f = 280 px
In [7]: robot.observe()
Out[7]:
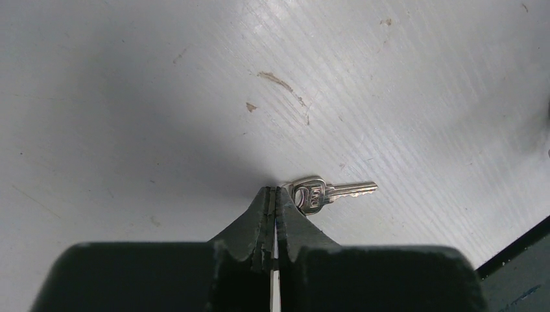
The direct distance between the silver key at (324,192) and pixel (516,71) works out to 12.0 cm.
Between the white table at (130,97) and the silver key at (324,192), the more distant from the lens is the silver key.
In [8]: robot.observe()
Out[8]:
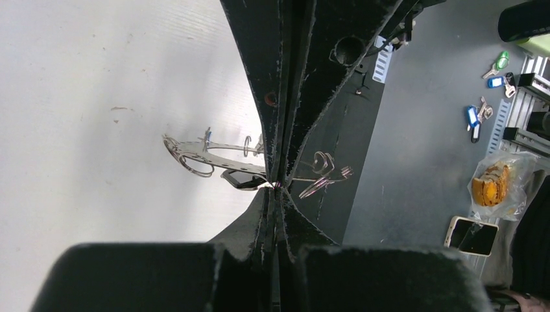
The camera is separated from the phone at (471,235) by 63.8 cm.
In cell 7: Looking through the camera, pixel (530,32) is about 13.8 cm away.
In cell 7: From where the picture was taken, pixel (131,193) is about 13.3 cm away.
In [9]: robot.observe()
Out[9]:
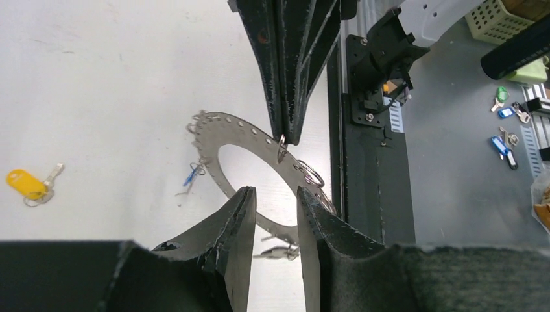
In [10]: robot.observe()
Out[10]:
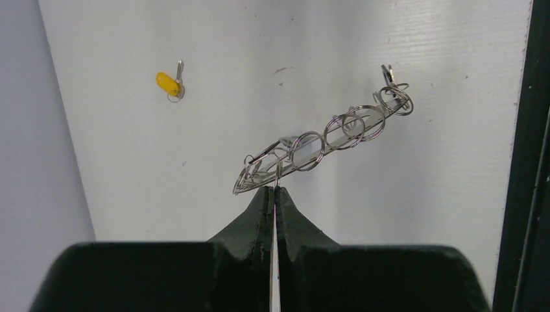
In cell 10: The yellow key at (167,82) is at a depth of 41.2 cm.
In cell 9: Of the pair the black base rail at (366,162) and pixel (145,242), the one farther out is the black base rail at (366,162).
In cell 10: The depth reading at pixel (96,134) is 52.4 cm.
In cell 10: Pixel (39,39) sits 50.4 cm from the camera.
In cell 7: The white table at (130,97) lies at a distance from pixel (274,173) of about 7.3 cm.
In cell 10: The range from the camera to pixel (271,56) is 33.7 cm.
